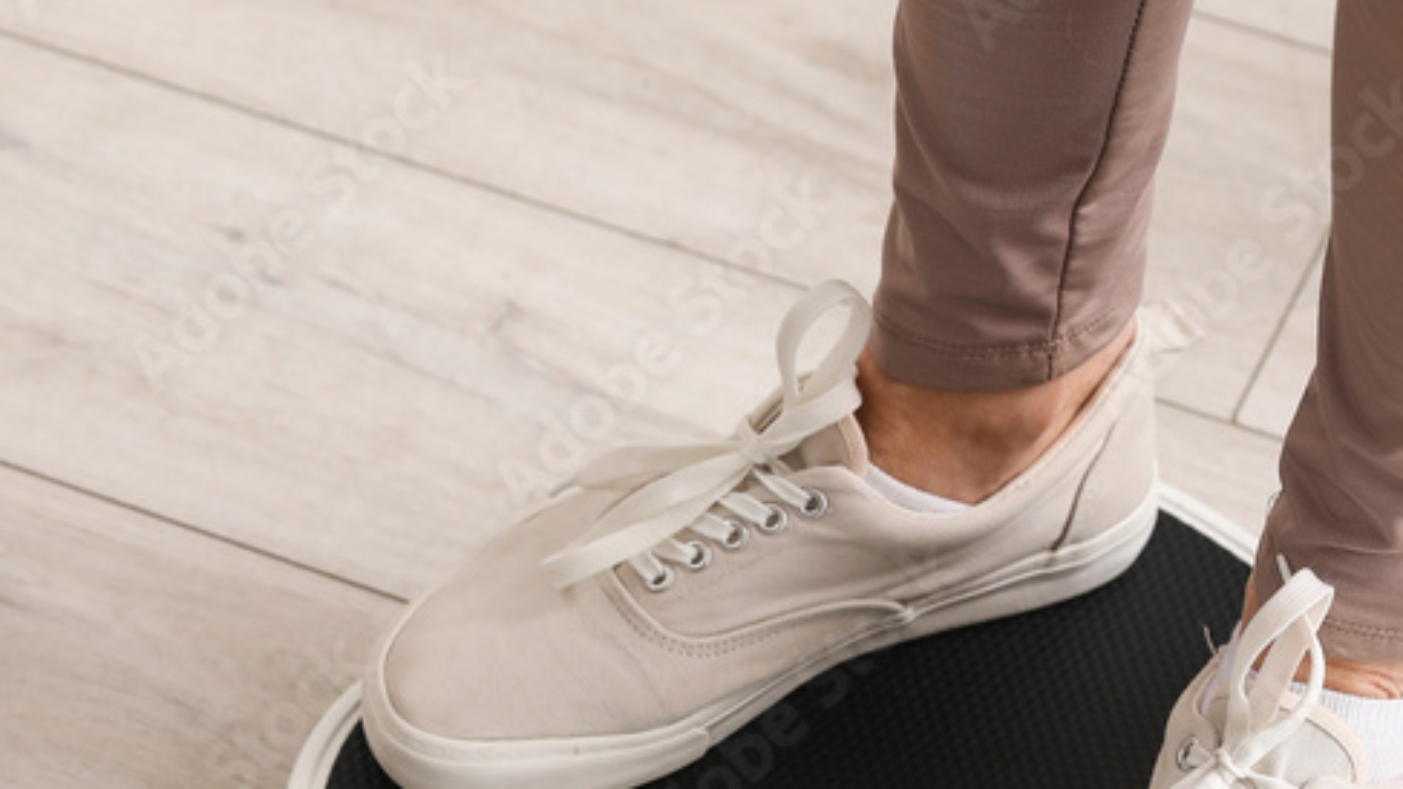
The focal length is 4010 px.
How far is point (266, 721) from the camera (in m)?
1.190
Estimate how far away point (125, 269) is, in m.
1.320
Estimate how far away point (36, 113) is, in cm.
136.9
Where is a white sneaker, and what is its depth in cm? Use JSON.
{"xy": [730, 583], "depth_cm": 110.2}
